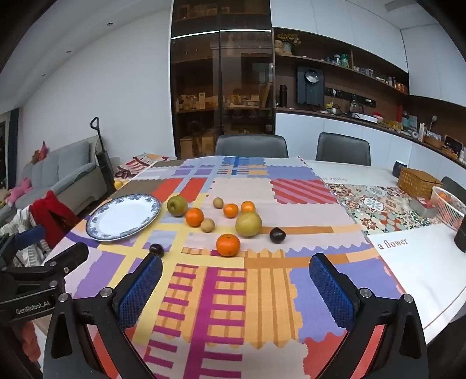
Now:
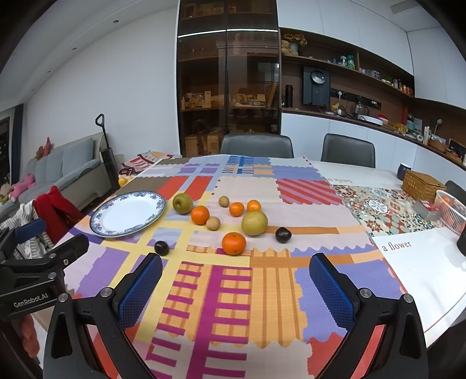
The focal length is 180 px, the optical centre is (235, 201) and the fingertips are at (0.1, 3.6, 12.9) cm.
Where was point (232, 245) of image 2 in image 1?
[226, 246]
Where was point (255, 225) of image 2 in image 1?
[249, 226]
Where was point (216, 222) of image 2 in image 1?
[210, 223]
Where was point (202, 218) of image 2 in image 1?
[196, 220]
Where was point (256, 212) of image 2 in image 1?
[250, 213]
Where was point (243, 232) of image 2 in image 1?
[237, 233]
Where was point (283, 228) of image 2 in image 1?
[277, 229]
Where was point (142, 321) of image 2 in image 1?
[139, 323]
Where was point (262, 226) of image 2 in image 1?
[257, 227]
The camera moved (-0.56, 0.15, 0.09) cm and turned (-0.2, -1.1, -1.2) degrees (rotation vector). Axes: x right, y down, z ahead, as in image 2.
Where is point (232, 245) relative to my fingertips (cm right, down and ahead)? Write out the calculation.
Same point in image 1: (226, 246)
Lens distortion: small
With the camera's turn undone = (226, 246) rotated by (0.2, 1.1, 1.2) degrees = (229, 245)
Shift in x = 229 - 232 = -3 px, too small to triangulate
Estimated depth ≈ 28.8 cm
Right of the camera ≈ -0.6 cm
Down from the camera ≈ 7.2 cm
From the fingertips = (right, down, depth) - fingertips = (-0.6, 7.2, 28.8) - (0.1, 3.6, 12.9) = (-0.7, 3.6, 15.9) cm
Would the fingertips close on that exact spot? no
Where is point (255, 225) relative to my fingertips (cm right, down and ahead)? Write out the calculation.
Same point in image 1: (249, 226)
Lens distortion: small
With the camera's turn undone = (249, 226) rotated by (0.2, 1.1, 1.2) degrees = (252, 226)
Shift in x = 252 - 255 = -3 px, too small to triangulate
Estimated depth ≈ 32.2 cm
Right of the camera = (x - centre x) · depth / focal length = (255 - 235) · 32.2 / 180 = 3.6 cm
Down from the camera = (y - centre y) · depth / focal length = (225 - 201) · 32.2 / 180 = 4.3 cm
From the fingertips = (right, down, depth) - fingertips = (3.6, 4.3, 32.2) - (0.1, 3.6, 12.9) = (3.5, 0.7, 19.3) cm
Would the fingertips close on that exact spot? no
